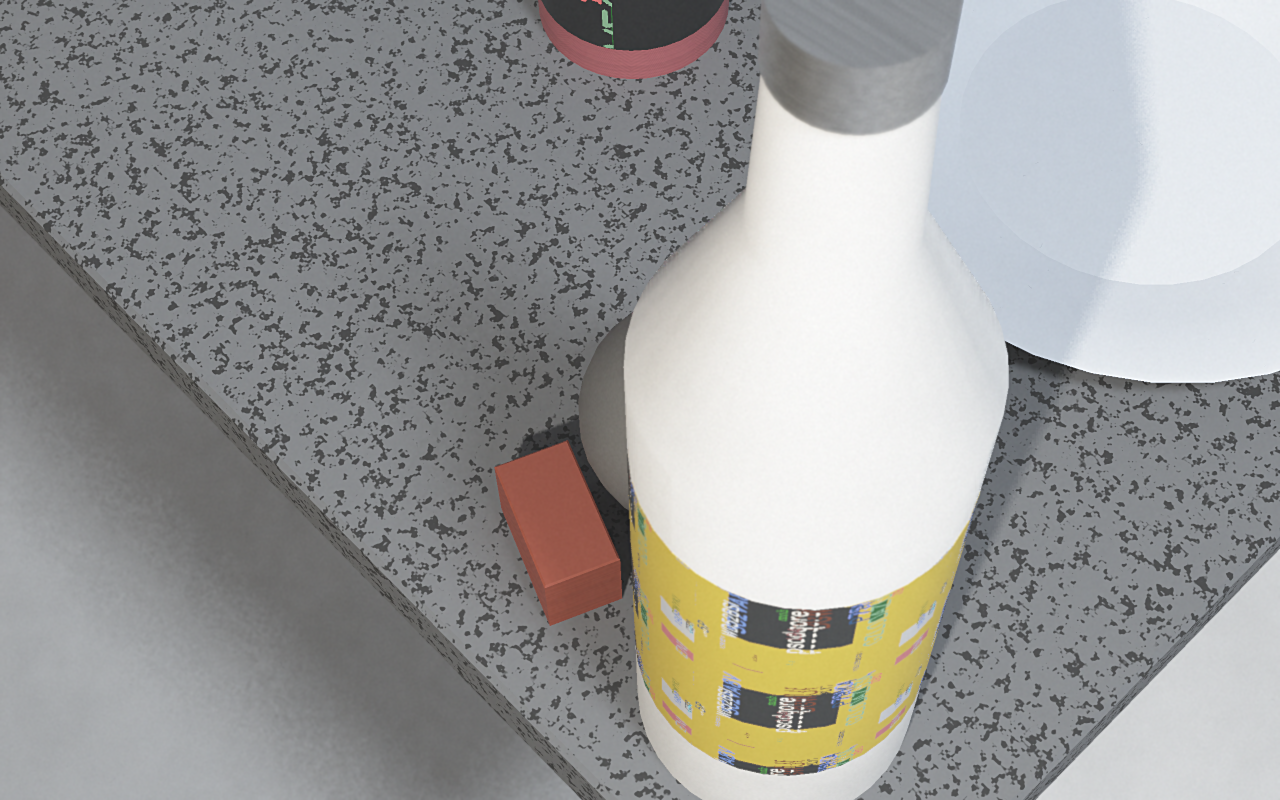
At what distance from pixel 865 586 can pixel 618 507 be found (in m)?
0.191

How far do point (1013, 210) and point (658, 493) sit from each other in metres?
0.265

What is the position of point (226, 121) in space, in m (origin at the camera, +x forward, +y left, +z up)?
(0.667, 0.133, 0.090)

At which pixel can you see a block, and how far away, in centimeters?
(559,532), 56.6 centimeters

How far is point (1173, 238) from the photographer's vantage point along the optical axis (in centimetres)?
63.6

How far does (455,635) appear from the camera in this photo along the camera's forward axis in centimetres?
58.3

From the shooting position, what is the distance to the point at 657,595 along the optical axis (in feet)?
1.516

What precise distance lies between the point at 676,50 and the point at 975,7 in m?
0.099

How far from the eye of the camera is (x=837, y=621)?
1.414 ft

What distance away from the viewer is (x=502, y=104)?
66.8 centimetres

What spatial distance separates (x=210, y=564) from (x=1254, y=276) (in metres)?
0.856

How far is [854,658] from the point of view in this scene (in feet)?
1.488

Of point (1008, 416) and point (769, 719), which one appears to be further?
point (1008, 416)

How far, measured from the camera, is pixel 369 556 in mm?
596

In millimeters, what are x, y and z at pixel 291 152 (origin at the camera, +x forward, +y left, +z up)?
(661, 111, 79)

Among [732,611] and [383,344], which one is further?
[383,344]

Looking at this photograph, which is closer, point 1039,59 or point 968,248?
point 968,248

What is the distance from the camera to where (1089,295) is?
622mm
